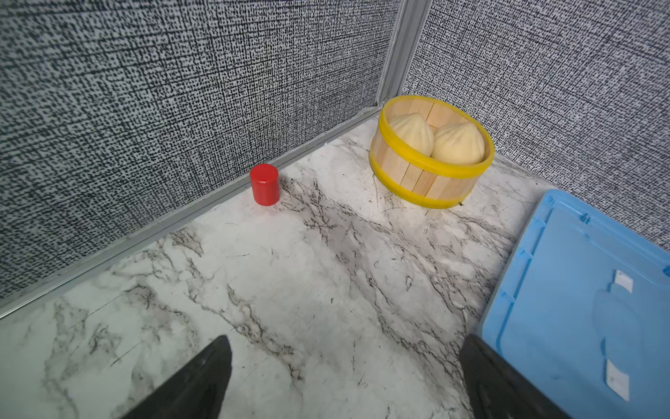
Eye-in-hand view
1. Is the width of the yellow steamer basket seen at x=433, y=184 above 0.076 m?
yep
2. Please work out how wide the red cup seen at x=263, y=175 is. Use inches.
1.1 in
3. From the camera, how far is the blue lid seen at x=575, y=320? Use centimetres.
25.0 cm
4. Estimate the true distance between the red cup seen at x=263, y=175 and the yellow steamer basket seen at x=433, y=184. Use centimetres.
20.3 cm
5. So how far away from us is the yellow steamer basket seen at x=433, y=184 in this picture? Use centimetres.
29.3 cm
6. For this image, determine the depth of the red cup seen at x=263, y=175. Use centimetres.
25.2 cm
